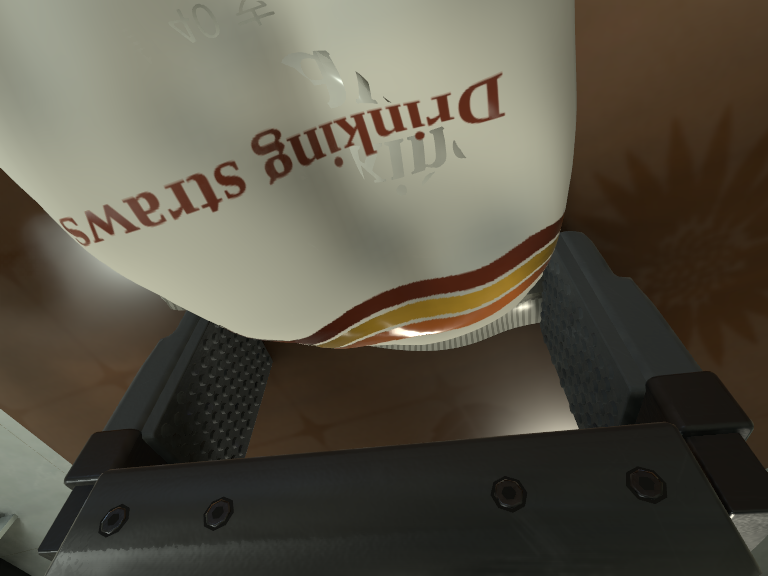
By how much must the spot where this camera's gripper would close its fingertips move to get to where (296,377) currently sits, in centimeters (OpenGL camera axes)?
(-3.5, -2.8, -2.2)

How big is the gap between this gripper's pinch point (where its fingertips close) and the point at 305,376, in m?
0.05

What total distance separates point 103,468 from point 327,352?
76 mm

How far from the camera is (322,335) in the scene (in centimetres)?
9.3

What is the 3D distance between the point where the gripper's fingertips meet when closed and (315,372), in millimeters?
43

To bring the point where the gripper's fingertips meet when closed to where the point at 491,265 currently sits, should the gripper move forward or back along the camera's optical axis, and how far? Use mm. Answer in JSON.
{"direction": "back", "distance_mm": 36}

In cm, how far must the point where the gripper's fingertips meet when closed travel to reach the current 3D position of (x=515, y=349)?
4.7

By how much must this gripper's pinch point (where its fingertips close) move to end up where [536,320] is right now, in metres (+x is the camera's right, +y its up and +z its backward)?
(0.047, -0.005, -0.003)

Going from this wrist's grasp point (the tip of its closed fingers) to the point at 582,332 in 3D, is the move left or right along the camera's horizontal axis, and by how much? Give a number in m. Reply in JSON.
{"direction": "right", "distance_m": 0.042}

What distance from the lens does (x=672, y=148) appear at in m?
0.11

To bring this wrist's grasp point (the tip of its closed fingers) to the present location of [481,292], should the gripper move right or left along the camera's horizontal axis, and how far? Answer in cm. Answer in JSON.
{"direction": "right", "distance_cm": 2.1}

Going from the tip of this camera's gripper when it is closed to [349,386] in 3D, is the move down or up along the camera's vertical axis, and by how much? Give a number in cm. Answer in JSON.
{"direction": "down", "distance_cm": 3.1}

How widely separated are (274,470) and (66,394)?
146 millimetres

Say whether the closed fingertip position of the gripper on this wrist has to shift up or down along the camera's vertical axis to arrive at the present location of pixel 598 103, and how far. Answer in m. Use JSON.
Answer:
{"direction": "up", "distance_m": 0.051}

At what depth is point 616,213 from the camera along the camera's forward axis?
0.12 m

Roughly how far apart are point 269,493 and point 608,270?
86mm

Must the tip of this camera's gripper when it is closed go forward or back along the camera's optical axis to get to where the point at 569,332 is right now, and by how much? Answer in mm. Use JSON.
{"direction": "back", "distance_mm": 29}

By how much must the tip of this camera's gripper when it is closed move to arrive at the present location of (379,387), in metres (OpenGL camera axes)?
(-0.004, -0.032, -0.023)

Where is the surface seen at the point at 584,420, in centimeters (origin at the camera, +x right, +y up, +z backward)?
(5.0, -3.3, -10.2)

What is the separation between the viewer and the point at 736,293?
5.02 inches
